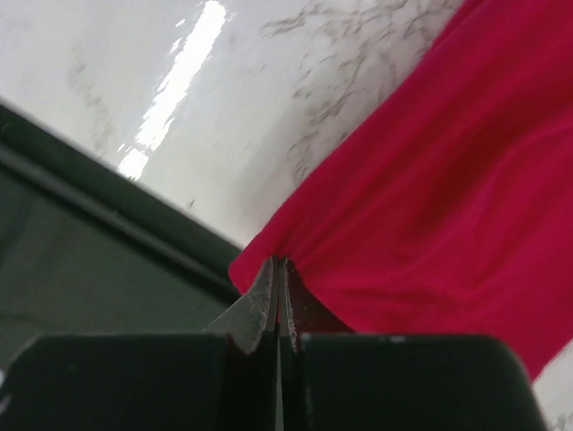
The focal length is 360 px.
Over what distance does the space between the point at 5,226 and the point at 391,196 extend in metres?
0.192

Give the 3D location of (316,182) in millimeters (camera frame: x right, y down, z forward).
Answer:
(14, -15, 162)

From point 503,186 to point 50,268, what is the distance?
0.758 ft

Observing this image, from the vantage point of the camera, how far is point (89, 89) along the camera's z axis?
0.158m

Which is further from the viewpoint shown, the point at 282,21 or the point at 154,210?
the point at 154,210

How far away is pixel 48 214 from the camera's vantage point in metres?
0.177

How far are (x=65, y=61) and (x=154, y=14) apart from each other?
0.149 feet

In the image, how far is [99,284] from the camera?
190mm

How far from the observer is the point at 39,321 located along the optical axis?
19.6 cm

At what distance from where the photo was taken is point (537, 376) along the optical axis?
0.208 metres

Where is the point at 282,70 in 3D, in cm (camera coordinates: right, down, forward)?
(-0.2, -6.3, 15.6)

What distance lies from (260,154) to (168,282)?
0.085m

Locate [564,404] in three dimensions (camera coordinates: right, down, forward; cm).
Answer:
(17.6, 12.0, 22.6)

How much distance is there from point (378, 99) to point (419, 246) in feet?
0.238

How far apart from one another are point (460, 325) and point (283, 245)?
108mm

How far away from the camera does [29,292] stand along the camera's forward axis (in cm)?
19.0

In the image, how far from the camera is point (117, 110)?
0.531ft

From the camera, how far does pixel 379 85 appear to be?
0.159 meters

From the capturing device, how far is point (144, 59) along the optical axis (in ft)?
0.506

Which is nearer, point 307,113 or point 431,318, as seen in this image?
point 307,113
